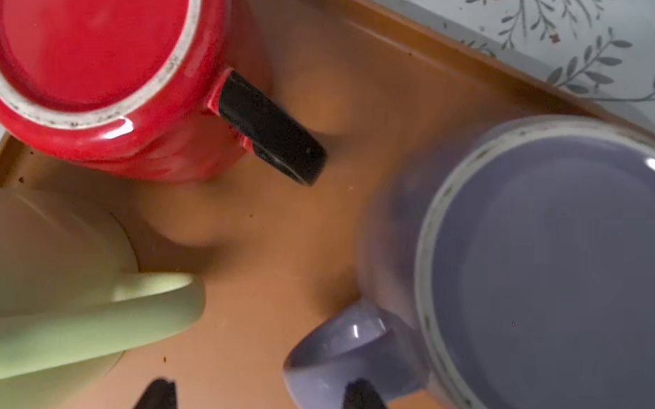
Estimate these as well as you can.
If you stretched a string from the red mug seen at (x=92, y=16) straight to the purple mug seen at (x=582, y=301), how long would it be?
Approximately 14.3 cm
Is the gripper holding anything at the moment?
It doesn't appear to be holding anything; only two dark tips show at the bottom edge, one of them overlapping the purple mug's handle in view.
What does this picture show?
A close view from above of a red mug with a black-ended handle, a pale green mug and a greyish-purple mug on an orange-brown tray, with a leaf-patterned surface in the corner.
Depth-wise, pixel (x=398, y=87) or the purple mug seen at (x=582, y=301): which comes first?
The purple mug seen at (x=582, y=301)
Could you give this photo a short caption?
Upside-down mugs on a brown tray
